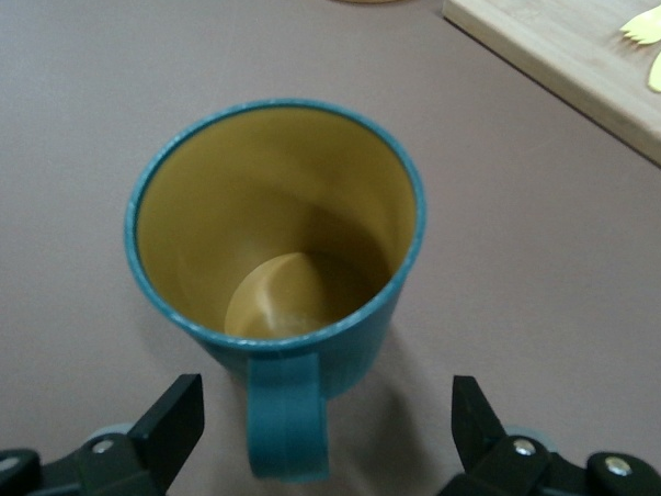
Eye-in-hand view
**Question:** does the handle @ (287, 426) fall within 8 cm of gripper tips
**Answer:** Yes.

